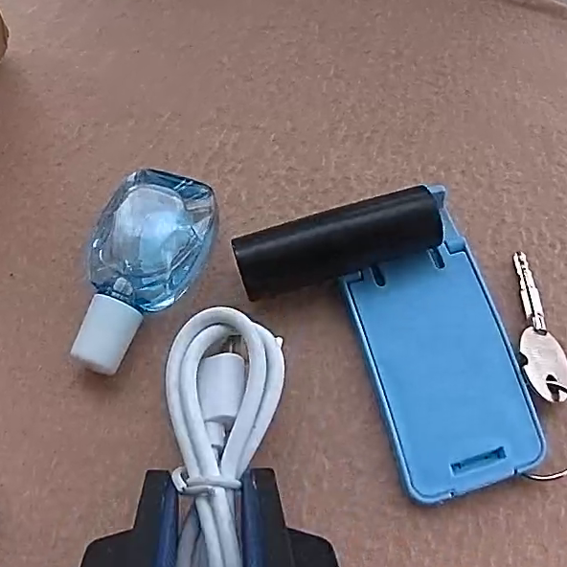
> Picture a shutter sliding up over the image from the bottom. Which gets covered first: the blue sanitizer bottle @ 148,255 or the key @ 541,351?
the key
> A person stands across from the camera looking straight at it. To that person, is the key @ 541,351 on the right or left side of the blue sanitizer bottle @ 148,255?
left
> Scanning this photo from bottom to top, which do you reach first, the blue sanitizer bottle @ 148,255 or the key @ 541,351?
the key
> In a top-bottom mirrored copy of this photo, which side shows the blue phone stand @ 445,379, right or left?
right
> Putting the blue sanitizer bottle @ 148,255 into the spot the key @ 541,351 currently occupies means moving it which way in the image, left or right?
right
